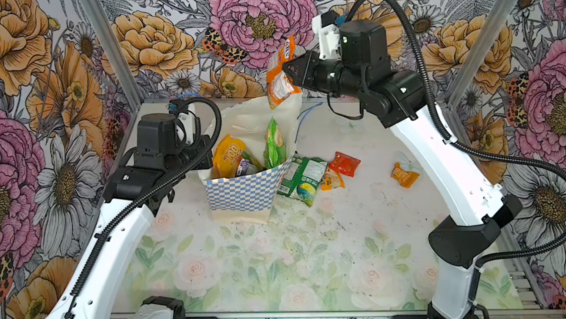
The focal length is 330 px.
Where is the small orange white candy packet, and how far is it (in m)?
(332, 179), 0.992 m
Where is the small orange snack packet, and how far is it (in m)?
(406, 179), 1.012 m
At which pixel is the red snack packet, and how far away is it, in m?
(345, 164), 1.012 m
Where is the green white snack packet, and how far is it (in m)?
(301, 177), 0.987 m
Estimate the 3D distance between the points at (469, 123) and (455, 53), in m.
0.257
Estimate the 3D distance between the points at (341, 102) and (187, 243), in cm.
74.6
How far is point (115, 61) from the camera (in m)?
1.079
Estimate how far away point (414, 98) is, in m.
0.483
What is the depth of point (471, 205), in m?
0.461
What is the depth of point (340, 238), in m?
0.905
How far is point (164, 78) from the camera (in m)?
1.190
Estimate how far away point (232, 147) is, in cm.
95.0
